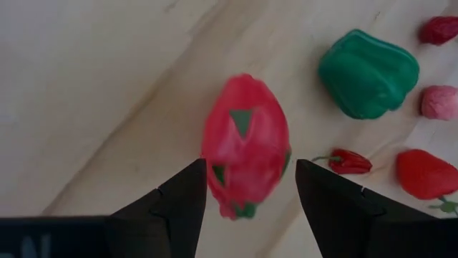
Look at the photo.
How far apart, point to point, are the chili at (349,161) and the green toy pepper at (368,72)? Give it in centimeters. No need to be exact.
Approx. 7cm.
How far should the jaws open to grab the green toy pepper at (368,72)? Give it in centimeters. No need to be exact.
Approx. 6cm.
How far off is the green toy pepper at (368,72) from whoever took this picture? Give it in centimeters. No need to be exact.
Approx. 13cm.
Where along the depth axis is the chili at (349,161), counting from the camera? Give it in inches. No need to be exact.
Approx. 7in.
